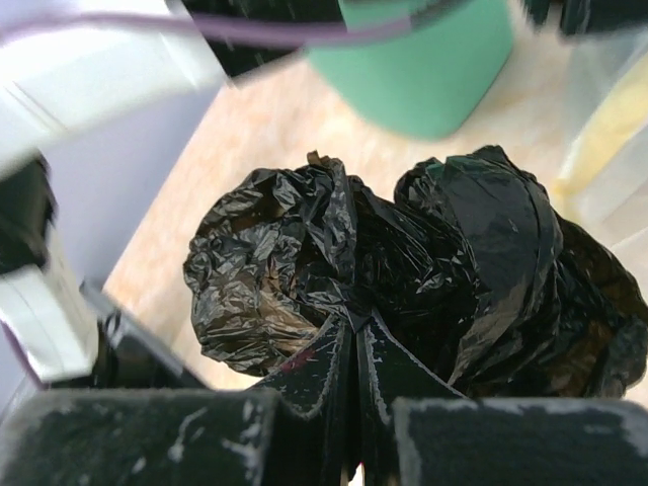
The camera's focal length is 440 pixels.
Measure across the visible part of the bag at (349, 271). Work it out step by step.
Actual span ~ 16.4 cm
Endpoints: (184, 271), (626, 271)
Apparent span = 626 - 184 = 442 px
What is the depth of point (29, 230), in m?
0.302
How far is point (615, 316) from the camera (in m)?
0.147
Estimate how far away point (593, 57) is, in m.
0.410
